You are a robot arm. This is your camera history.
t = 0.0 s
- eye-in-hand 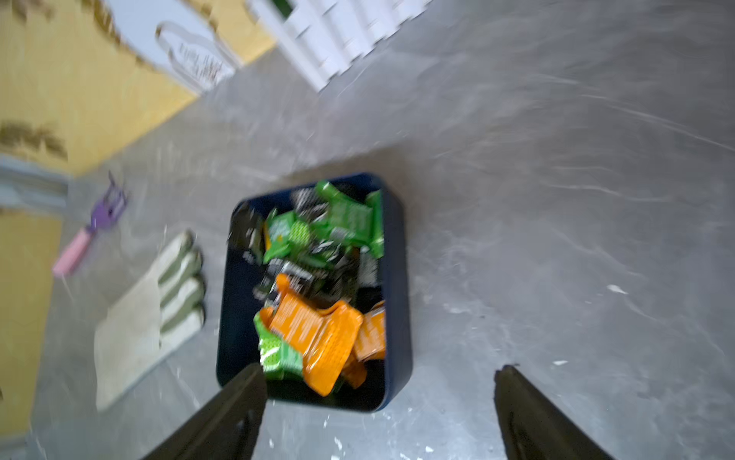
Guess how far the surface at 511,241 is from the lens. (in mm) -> 232 millimetres
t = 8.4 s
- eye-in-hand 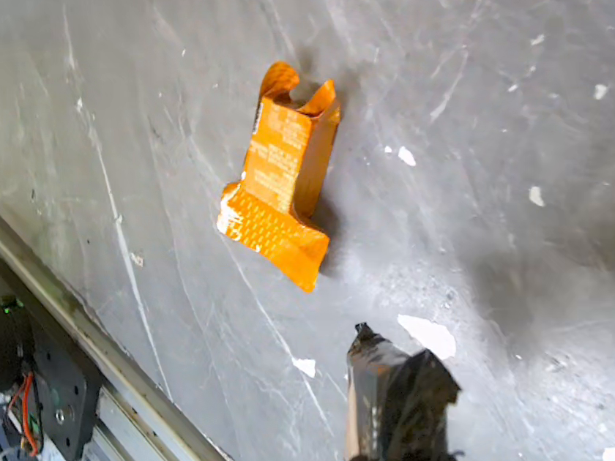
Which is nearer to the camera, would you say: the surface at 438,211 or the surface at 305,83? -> the surface at 438,211
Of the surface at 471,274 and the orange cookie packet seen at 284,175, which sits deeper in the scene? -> the orange cookie packet seen at 284,175
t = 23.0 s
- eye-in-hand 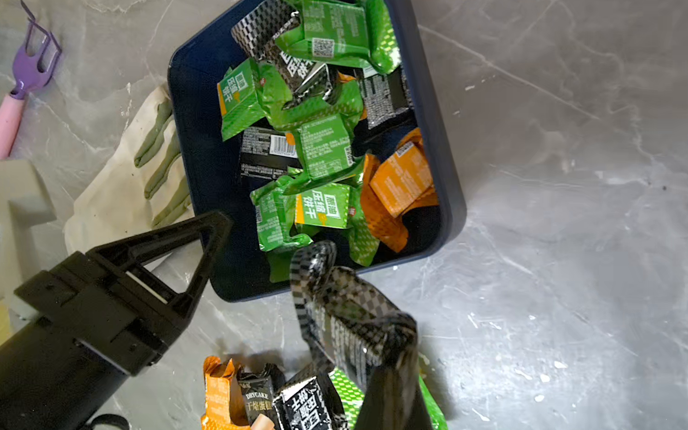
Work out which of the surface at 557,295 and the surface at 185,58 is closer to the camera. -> the surface at 557,295
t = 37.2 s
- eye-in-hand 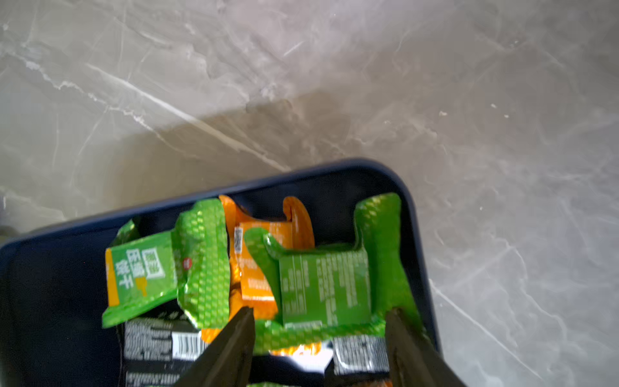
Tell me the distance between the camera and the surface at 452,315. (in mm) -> 135 millimetres
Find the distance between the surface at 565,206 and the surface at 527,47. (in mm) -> 91 millimetres
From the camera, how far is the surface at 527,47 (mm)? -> 128 millimetres
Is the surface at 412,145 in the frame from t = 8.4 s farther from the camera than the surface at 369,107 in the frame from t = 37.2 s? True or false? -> true
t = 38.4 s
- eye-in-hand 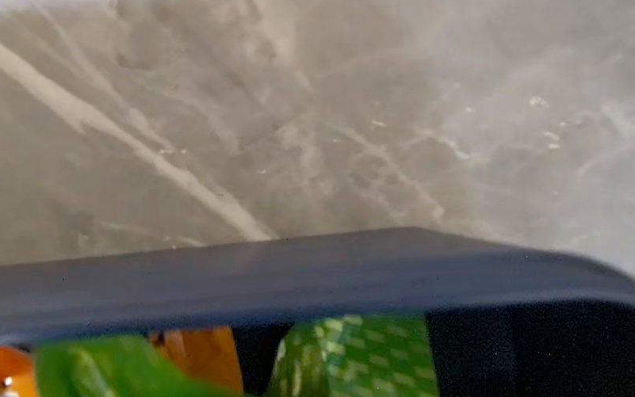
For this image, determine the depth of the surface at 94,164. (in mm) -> 111 millimetres
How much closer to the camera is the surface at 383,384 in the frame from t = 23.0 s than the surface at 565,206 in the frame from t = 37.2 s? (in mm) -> 53 millimetres
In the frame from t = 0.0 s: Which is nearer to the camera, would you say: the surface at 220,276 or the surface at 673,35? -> the surface at 673,35
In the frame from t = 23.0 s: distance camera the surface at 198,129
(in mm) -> 268 millimetres
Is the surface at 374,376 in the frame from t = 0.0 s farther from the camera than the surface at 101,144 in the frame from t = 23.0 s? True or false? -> false
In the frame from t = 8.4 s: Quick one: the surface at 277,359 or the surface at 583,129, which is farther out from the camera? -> the surface at 277,359
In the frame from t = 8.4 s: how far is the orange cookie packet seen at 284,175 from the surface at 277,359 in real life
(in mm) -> 89 millimetres
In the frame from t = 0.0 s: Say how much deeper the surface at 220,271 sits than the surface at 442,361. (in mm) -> 130 millimetres
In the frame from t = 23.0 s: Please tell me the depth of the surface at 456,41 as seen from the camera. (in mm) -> 204 millimetres
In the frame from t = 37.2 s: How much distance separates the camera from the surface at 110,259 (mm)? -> 122 millimetres
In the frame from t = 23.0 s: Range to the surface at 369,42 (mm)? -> 207 millimetres
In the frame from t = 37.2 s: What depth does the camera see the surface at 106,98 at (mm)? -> 153 millimetres
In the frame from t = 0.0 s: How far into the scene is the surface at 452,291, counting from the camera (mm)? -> 241 millimetres
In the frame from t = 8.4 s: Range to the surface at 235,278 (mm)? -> 267 millimetres
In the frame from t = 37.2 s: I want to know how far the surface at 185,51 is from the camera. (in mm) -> 147 millimetres
